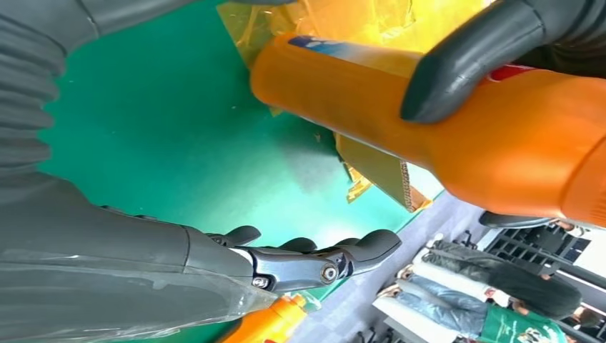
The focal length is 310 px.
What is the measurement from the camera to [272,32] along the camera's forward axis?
215 mm

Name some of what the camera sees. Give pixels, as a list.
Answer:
- orange bottle [457, 136]

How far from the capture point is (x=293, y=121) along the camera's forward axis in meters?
0.27
